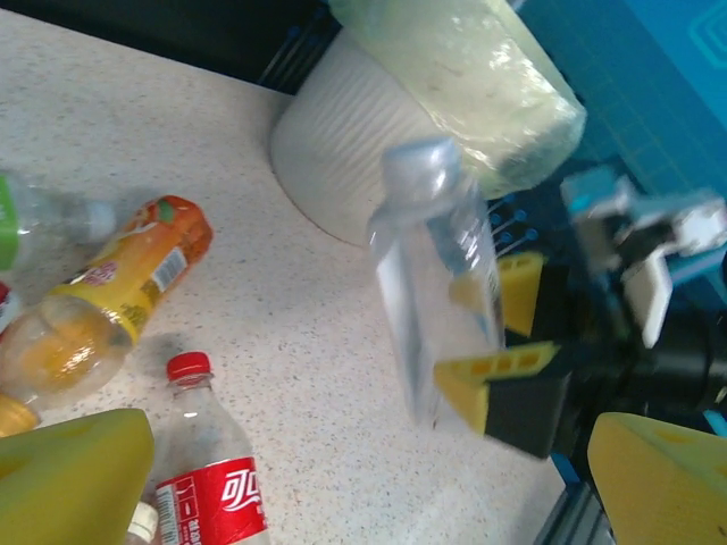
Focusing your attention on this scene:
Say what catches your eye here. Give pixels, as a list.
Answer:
- clear bottle (431,273)

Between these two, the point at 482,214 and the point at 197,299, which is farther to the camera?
the point at 197,299

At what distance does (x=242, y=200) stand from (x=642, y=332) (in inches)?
15.99

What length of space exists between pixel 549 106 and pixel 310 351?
331 mm

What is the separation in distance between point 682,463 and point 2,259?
13.42 inches

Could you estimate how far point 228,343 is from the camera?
1.281 feet

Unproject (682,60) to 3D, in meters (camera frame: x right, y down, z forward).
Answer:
(0.422, -0.280, 0.579)

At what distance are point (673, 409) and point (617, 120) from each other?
1.775ft

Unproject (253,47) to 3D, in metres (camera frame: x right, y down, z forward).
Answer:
(-0.148, -0.304, 0.594)

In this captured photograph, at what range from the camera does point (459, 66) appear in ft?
1.29

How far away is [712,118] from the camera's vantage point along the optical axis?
0.56m

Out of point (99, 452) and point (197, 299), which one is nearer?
point (99, 452)

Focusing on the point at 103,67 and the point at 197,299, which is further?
the point at 103,67

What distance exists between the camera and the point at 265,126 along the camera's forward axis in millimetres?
594

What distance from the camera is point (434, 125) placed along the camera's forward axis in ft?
1.43

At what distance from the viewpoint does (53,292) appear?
271mm

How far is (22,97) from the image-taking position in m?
0.37

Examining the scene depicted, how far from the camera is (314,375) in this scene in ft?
1.43
